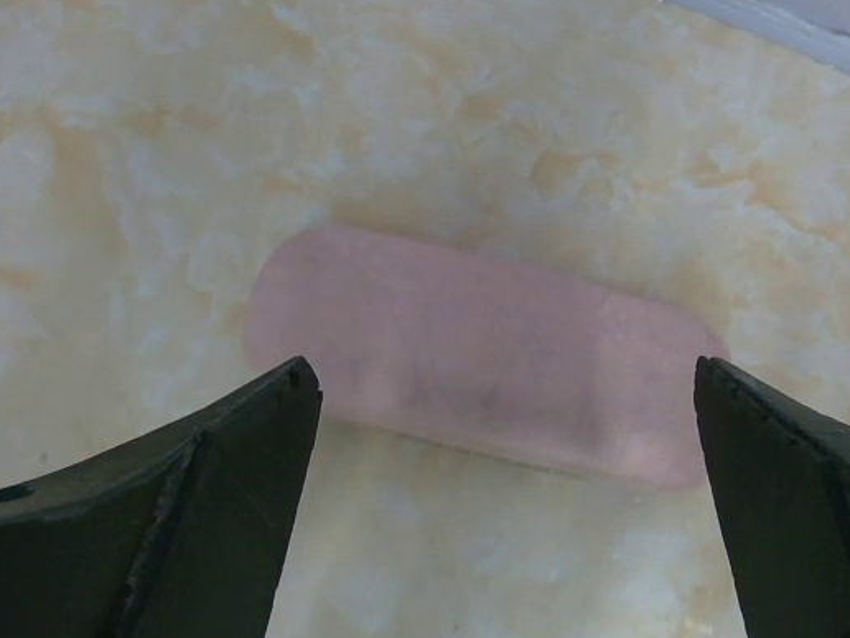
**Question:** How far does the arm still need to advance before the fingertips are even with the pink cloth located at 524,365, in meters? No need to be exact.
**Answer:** 0.04 meters in the pointing direction.

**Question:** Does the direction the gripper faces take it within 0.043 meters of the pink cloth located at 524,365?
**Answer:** no

